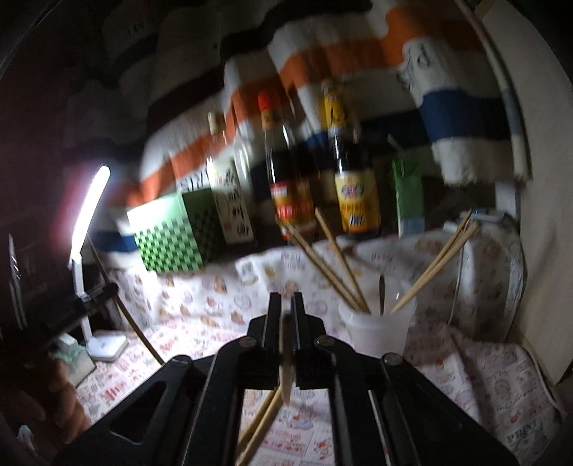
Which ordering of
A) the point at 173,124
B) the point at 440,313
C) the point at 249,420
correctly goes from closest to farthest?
1. the point at 249,420
2. the point at 440,313
3. the point at 173,124

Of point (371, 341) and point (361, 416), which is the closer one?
point (361, 416)

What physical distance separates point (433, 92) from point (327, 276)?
272 millimetres

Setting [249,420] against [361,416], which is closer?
[361,416]

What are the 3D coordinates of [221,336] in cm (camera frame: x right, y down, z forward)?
(-12.5, 18.5, 39.1)

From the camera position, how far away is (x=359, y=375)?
59 millimetres

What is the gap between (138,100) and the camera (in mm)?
375

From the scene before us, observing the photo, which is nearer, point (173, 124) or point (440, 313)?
point (440, 313)

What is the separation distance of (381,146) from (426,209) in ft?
0.453

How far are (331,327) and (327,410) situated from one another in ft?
0.526

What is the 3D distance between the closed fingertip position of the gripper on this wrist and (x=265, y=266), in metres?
0.214

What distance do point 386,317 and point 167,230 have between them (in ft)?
1.173

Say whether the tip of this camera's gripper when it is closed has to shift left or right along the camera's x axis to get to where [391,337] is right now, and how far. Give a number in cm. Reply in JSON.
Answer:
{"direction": "right", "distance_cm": 12.0}

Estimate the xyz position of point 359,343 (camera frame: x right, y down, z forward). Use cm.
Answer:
(8.9, 12.1, 23.2)

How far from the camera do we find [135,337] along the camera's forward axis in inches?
17.20

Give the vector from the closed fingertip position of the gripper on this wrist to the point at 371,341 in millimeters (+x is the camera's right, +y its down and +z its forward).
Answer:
(98, 77, 90)

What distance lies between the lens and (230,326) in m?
0.408

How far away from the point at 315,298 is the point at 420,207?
0.213 meters

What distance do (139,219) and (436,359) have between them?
1.798 feet

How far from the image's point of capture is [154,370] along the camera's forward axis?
29.3cm

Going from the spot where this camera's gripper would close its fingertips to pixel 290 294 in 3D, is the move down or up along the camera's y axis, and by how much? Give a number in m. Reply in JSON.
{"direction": "down", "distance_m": 0.048}

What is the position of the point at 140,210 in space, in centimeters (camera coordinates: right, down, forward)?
(-27.4, -6.0, 34.9)

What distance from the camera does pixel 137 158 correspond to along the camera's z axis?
1.326 feet

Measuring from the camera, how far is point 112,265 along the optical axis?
18.40 inches

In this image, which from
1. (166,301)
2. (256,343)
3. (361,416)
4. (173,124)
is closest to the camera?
(361,416)

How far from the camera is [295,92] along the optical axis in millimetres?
301

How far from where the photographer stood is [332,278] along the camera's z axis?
0.858ft
